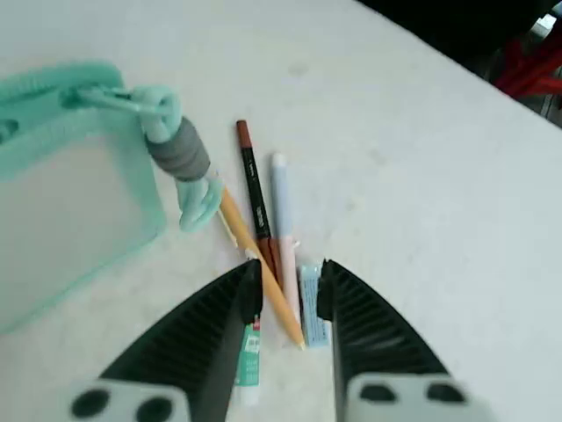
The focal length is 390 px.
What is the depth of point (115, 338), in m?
0.277
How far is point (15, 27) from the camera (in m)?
0.322
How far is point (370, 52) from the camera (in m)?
0.390
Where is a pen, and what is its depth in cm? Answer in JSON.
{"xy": [277, 160], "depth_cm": 33.6}
